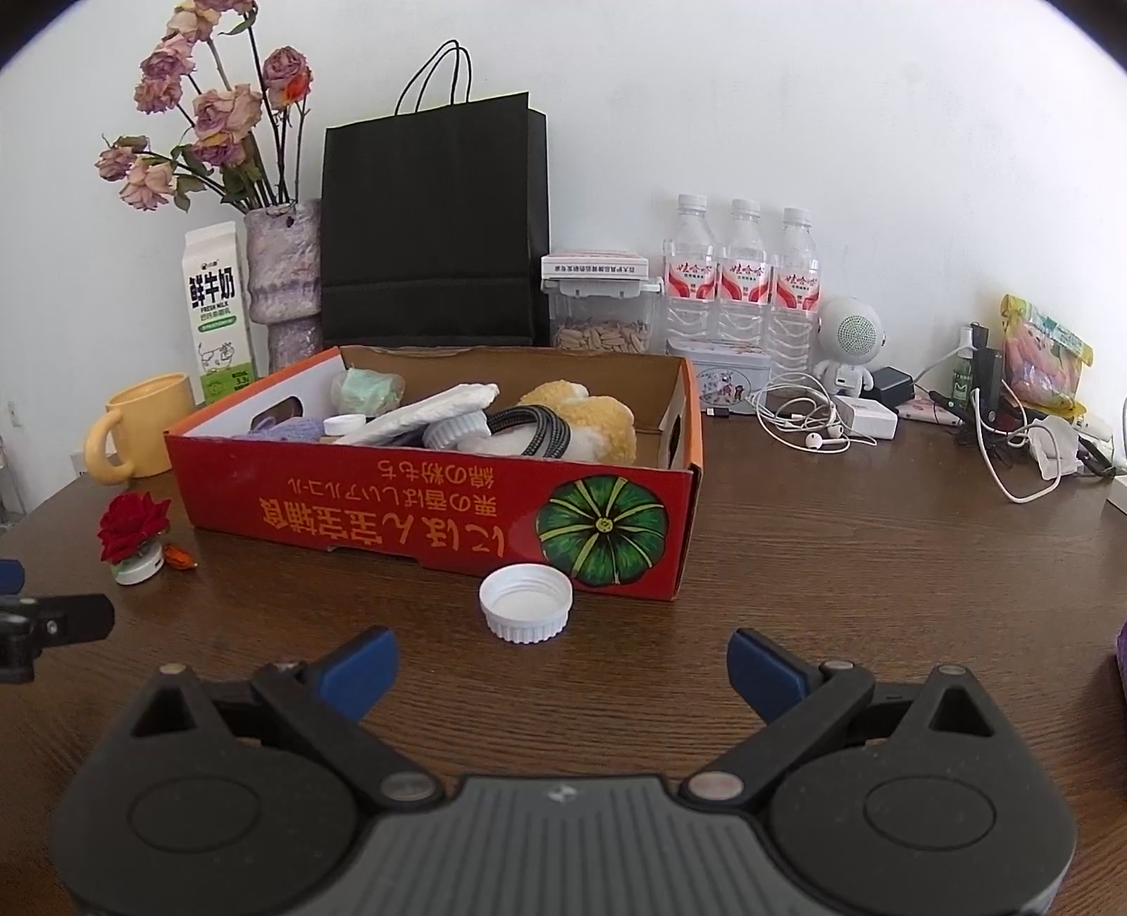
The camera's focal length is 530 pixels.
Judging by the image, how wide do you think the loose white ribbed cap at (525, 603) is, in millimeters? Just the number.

41

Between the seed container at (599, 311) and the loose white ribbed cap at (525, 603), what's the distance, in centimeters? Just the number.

36.1

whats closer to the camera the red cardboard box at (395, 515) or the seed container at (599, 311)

red cardboard box

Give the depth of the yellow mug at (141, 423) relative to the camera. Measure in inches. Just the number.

14.0

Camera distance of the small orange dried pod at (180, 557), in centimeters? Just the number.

25.7

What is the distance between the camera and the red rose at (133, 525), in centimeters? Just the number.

23.8

